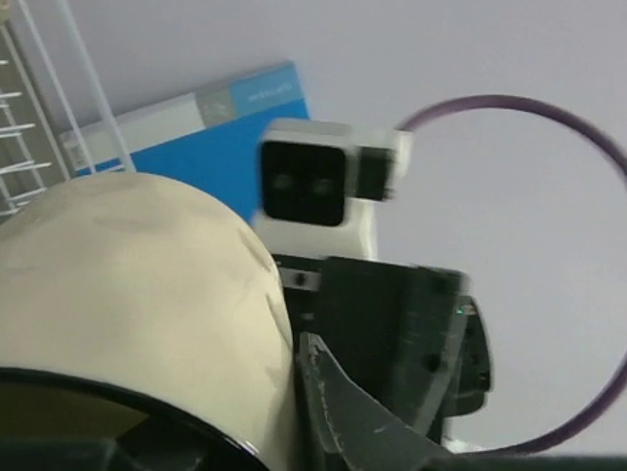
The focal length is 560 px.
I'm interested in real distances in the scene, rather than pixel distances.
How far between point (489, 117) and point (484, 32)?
96mm

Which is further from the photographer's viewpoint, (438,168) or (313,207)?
(438,168)

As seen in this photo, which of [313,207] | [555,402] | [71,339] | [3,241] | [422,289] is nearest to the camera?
[71,339]

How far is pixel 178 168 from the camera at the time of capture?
2.278 feet

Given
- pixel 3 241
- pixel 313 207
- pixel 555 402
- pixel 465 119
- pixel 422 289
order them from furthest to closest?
pixel 555 402 → pixel 465 119 → pixel 313 207 → pixel 422 289 → pixel 3 241

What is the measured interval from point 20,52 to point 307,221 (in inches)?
22.32

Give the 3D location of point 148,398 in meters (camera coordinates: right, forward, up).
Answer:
(-0.025, 0.082, -0.025)

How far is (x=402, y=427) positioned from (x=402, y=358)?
0.122 meters

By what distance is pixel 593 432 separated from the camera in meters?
0.791

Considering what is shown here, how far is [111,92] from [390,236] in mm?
400

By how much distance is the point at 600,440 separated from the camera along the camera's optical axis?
0.793 meters

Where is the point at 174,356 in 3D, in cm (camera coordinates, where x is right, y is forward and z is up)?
(-2.3, 9.1, -2.0)

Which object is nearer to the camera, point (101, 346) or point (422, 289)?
point (101, 346)

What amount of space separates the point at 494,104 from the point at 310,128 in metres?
0.507

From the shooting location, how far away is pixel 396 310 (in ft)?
0.767

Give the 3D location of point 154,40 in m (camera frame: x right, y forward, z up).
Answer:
(-0.196, 0.687, 0.237)

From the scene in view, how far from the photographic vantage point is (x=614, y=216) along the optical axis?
72.2 centimetres

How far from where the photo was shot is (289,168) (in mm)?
249

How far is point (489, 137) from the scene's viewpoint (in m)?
0.706

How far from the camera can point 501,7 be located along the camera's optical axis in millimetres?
672

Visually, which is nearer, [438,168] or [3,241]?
[3,241]

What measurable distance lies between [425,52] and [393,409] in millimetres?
575

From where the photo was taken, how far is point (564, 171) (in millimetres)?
711
